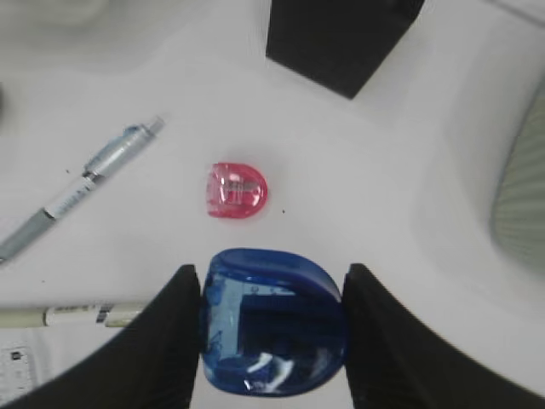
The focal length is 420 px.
The distance from the camera to the blue sharpener at (272, 324) is 101 mm.
From the lens, the spot at pixel (247, 192) is about 280 mm away.
When the spot at pixel (2, 181) and the spot at pixel (376, 52) are compared by camera distance, the farther is the spot at pixel (2, 181).
In camera coordinates, the spot at pixel (175, 258) has a depth of 287 mm.
The spot at pixel (515, 241) has a depth from the camera of 281 mm.
